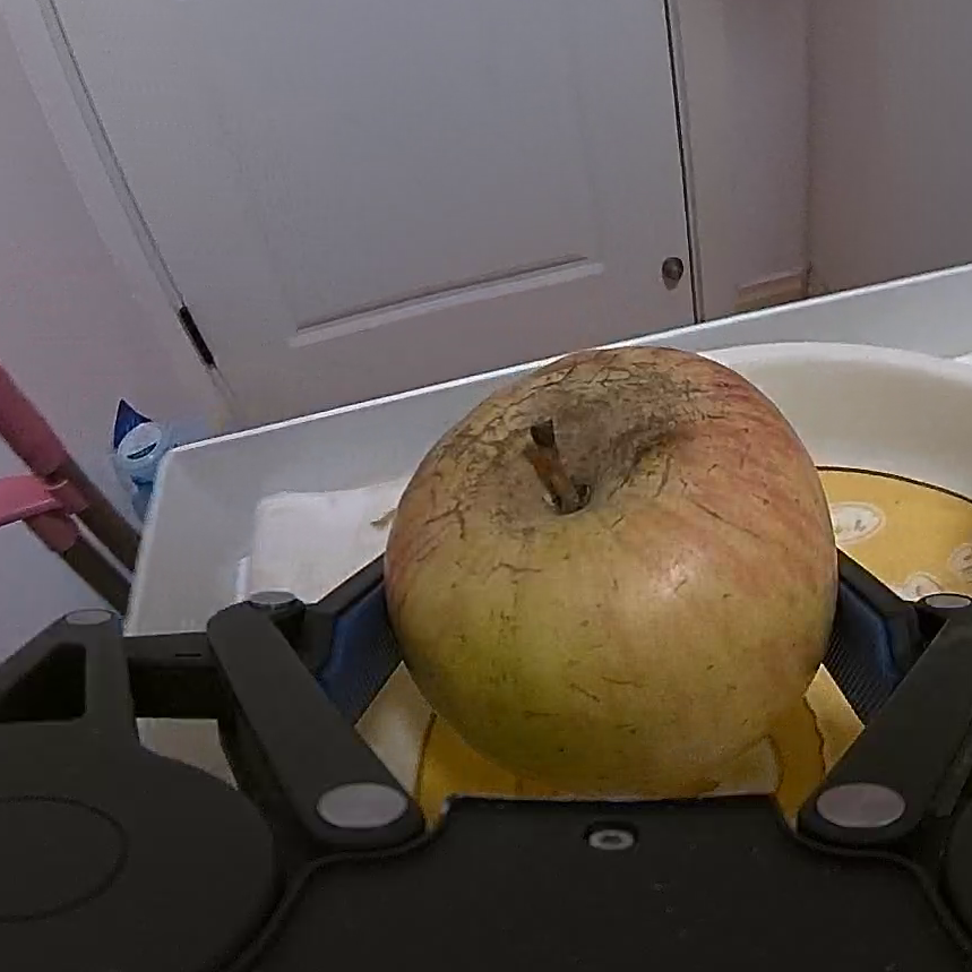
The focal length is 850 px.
- how wide is the apple located at [613, 555], more than 46 millimeters?
- Yes
- Camera distance of the apple located at [613, 555]? Use a full sentence.
- The camera sees the apple located at [613, 555] at a depth of 102 millimeters.
